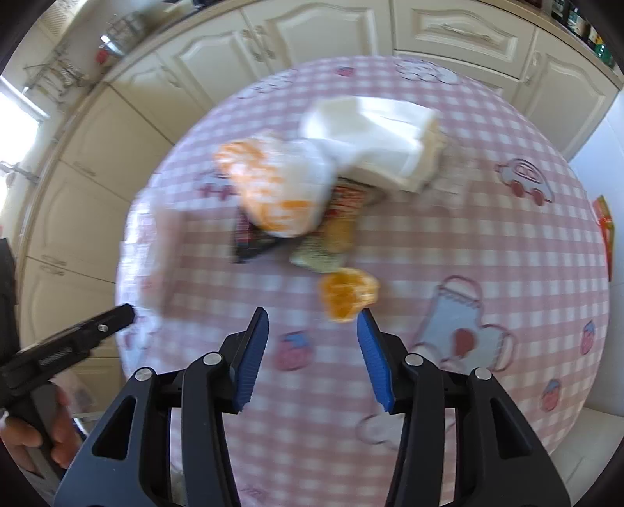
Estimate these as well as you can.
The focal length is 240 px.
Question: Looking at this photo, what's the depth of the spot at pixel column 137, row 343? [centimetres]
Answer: 19.9 cm

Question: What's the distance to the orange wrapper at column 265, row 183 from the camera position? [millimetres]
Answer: 129 mm

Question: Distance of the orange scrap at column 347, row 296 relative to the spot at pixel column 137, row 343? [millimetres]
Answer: 230 mm

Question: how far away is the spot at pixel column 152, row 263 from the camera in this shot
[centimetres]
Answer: 17.3 cm

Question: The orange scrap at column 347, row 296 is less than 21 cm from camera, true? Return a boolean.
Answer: true

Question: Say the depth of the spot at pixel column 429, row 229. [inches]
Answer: 6.4 in

